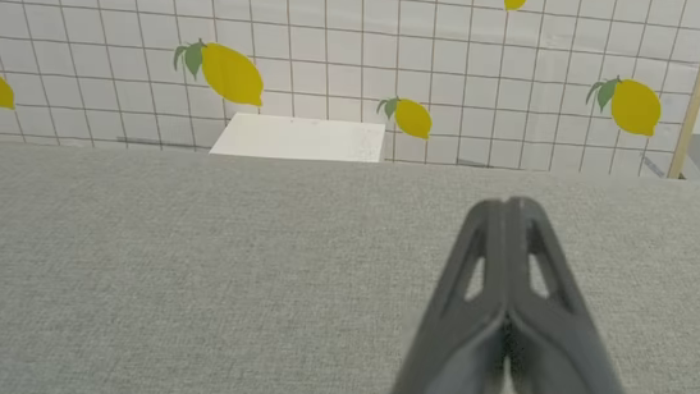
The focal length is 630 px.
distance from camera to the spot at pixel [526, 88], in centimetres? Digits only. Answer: 86.4
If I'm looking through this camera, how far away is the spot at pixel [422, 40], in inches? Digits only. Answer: 33.3
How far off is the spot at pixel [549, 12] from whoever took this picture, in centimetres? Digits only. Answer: 80.0
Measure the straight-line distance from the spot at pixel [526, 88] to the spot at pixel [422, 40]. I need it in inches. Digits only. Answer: 6.5
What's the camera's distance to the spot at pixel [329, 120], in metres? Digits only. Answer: 0.930
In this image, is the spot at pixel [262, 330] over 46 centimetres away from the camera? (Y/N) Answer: N.
